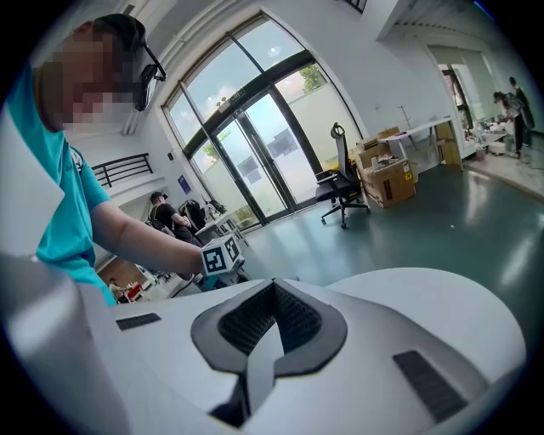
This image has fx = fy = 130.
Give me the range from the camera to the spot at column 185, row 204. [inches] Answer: It's 109.9 in away.
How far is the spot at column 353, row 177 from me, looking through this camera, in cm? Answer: Looks like 131.7 cm.
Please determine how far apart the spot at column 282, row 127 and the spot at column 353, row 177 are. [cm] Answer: About 162.5 cm apart.
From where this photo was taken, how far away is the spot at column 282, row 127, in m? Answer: 2.105 m, roughly.
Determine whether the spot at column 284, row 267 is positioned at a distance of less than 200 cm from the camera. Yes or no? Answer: yes
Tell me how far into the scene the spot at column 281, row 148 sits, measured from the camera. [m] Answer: It's roughly 2.287 m from the lens.
